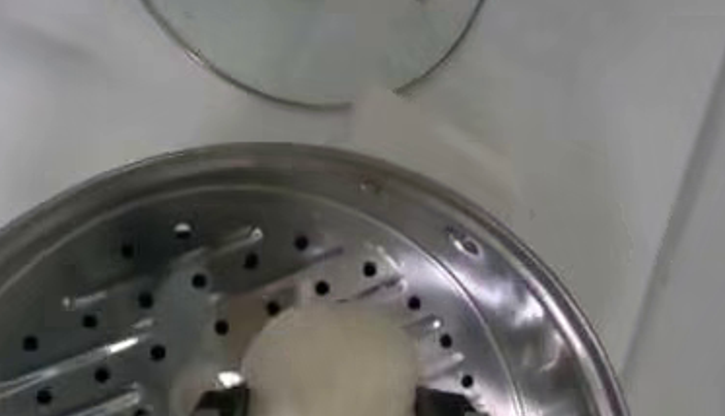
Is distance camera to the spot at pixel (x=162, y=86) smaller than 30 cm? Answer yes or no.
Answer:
no
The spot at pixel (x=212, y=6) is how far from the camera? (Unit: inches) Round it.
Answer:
17 in
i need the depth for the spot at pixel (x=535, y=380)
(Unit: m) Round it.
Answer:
0.27 m
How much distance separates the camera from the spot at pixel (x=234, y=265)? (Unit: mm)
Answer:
276 mm
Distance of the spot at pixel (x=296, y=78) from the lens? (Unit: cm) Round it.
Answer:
44 cm
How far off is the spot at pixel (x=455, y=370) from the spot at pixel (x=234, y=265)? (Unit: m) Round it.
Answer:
0.11 m
